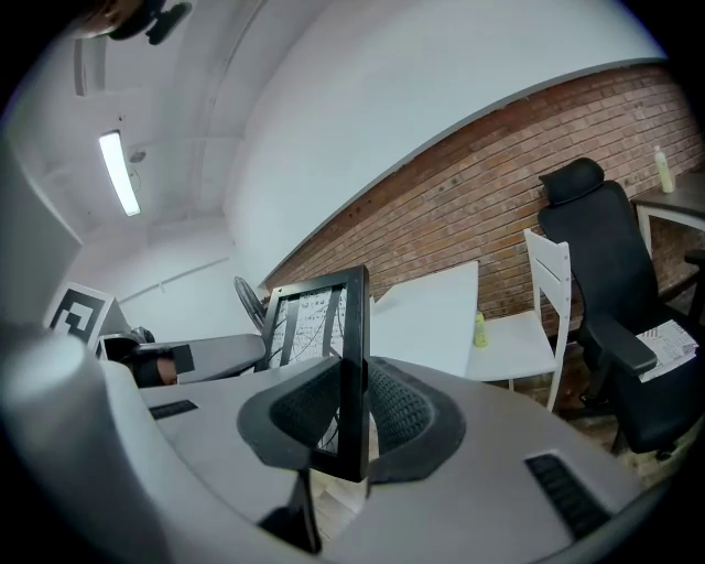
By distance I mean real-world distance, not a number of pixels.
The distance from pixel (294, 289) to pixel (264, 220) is 2.03 meters.
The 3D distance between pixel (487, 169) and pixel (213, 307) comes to 3.63 meters.
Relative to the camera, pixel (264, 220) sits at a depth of 1.78 meters.
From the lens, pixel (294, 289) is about 0.15 meters away.
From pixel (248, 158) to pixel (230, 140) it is 0.42 meters.
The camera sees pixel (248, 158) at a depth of 1.55 meters.
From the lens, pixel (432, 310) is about 0.61 meters away.
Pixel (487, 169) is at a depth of 0.63 meters.
